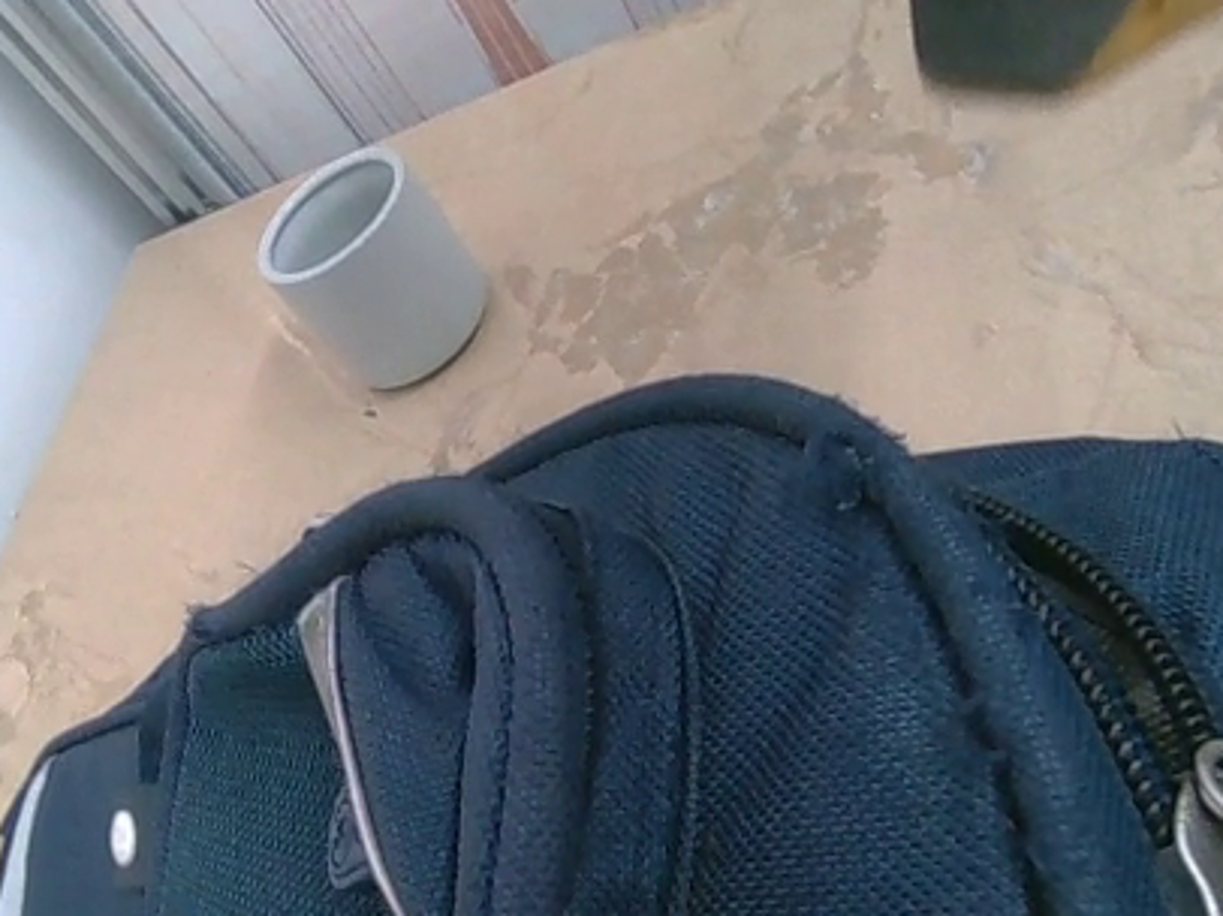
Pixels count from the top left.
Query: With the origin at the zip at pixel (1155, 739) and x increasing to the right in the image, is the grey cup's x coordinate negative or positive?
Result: negative
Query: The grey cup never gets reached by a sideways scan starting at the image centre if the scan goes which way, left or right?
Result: right
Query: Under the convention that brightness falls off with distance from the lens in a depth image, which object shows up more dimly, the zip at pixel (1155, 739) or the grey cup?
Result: the grey cup
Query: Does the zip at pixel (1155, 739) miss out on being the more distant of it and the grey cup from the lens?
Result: yes
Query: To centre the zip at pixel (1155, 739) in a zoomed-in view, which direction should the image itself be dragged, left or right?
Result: left
